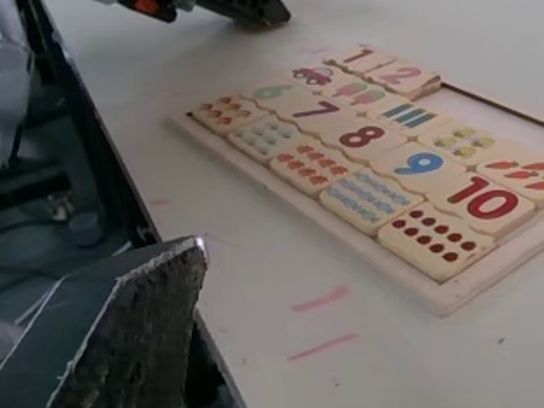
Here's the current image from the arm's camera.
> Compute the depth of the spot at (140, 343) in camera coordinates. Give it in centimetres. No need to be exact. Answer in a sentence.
The z-distance from the camera to the spot at (140, 343) is 8 centimetres.
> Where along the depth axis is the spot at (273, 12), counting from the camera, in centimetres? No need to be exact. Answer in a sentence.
From the viewpoint of this photo, the spot at (273, 12) is 45 centimetres away.
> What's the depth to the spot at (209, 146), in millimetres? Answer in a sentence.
The spot at (209, 146) has a depth from the camera of 324 millimetres.
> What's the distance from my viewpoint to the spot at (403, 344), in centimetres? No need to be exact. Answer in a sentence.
From the lens, the spot at (403, 344) is about 20 centimetres away.
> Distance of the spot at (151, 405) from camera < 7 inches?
Yep.
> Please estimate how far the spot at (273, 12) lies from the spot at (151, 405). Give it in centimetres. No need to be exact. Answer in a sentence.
The vector from the spot at (273, 12) to the spot at (151, 405) has a length of 40 centimetres.
